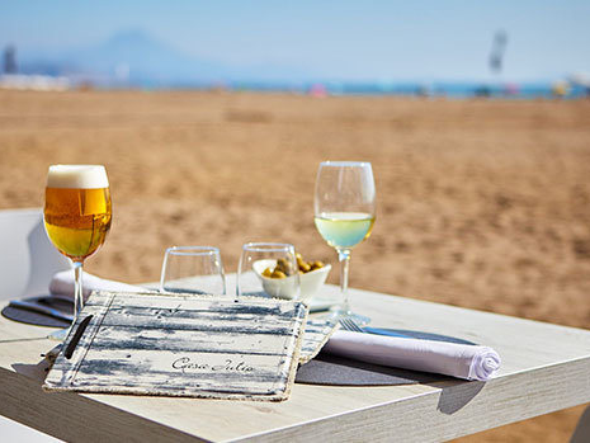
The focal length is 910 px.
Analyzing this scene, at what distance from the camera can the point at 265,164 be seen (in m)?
13.8

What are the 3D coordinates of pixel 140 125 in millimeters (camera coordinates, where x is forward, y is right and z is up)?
(20088, -3431, 2137)

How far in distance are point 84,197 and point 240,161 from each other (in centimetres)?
1298

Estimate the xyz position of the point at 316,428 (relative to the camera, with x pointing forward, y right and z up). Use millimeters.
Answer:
(870, 21, -198)

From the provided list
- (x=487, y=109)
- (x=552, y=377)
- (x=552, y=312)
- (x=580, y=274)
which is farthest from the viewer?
(x=487, y=109)

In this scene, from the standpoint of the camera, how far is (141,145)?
15.8m

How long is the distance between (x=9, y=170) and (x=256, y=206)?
4218 mm

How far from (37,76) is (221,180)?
192 ft

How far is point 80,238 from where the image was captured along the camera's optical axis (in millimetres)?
1140

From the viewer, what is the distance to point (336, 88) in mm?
70522

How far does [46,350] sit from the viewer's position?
1.15 meters

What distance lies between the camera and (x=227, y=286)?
1.37 m

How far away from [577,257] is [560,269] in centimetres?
60

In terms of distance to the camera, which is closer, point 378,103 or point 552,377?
point 552,377

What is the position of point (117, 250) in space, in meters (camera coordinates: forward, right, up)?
(7.41, -1.45, -0.24)

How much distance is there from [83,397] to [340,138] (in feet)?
56.5

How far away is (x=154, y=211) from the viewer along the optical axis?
946cm

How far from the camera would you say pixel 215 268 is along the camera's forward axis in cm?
116

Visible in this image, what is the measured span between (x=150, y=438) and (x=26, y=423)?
0.24m

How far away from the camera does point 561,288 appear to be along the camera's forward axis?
6497mm

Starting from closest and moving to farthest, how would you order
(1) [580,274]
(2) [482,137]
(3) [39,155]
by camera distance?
(1) [580,274]
(3) [39,155]
(2) [482,137]

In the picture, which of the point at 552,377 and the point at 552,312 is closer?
the point at 552,377

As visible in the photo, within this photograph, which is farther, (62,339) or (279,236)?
(279,236)
